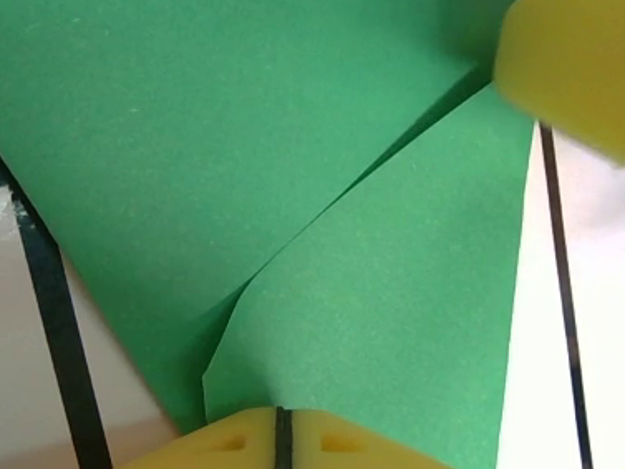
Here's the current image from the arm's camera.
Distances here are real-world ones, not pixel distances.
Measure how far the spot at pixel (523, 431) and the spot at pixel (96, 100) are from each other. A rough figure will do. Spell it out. ten centimetres
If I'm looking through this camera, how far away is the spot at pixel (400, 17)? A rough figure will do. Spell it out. eleven centimetres
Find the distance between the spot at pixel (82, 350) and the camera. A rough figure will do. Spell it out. eight centimetres
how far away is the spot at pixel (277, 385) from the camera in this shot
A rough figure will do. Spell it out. ten centimetres
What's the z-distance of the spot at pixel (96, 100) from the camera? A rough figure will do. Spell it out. eight centimetres
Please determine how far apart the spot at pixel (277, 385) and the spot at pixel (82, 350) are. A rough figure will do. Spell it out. three centimetres
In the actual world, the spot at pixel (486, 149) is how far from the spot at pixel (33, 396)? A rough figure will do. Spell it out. eight centimetres
